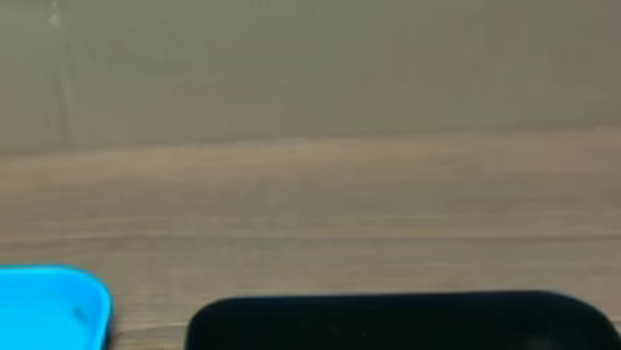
Pixel (357, 189) appears at a camera distance of 56 centimetres.
Relative to the camera, pixel (205, 272) sits at a depth of 46 centimetres.
Pixel (297, 198) and pixel (507, 270) sit about 15 centimetres from each other.
In the depth comparison of pixel (619, 39) and pixel (507, 270), the closer one is pixel (507, 270).
From where the picture was taken, pixel (357, 102) is about 63 centimetres away.
The 3D distance between pixel (25, 66) and pixel (619, 39) comes to 48 centimetres.
